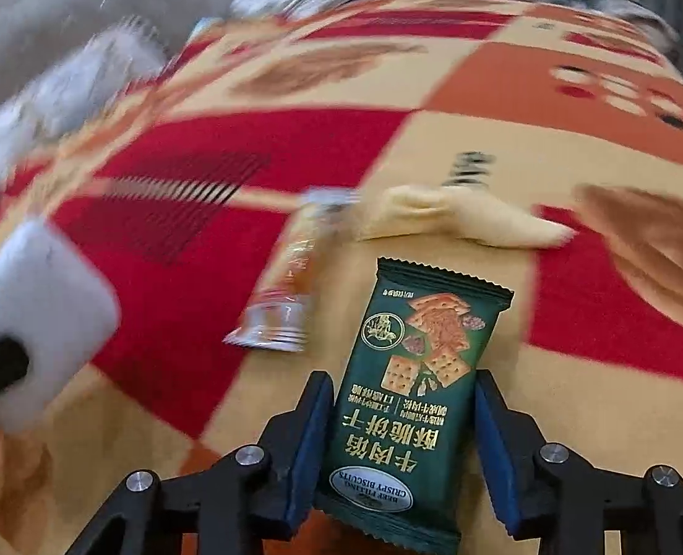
Pixel column 449, row 298 — depth? Measure in millimetres. 126
Where along the depth axis is pixel column 177, row 246, counting from the camera? Measure in millimetres. 209
Need to know if pixel column 71, row 348 is further from the camera than pixel column 164, row 113. Return a boolean. False
Given pixel column 461, row 76 and pixel column 357, row 444, return the one farther from the camera. pixel column 461, row 76
Roughly how far is pixel column 177, row 246 from pixel column 357, row 444 in the actual scene? Measure in millimetres. 161
Depth of pixel column 405, row 381 from the viewer? Measure in millimetres. 109
